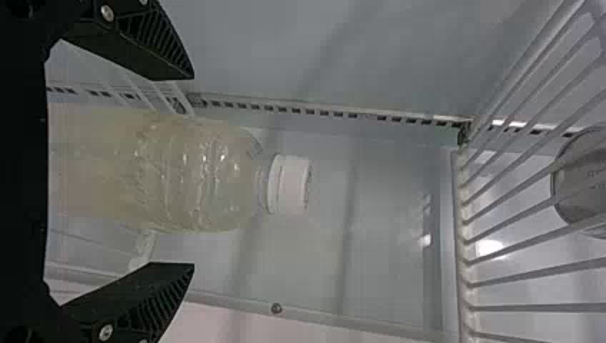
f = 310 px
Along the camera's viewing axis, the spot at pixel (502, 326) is 263 mm out.
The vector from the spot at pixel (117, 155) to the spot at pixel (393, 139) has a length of 264 mm.
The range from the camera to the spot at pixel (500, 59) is 220 mm.
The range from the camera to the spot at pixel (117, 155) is 134 mm.
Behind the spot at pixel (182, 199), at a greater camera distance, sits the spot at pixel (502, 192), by 160 mm.
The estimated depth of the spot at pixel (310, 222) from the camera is 308 mm.
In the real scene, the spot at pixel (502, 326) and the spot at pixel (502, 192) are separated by 118 mm, point to point.
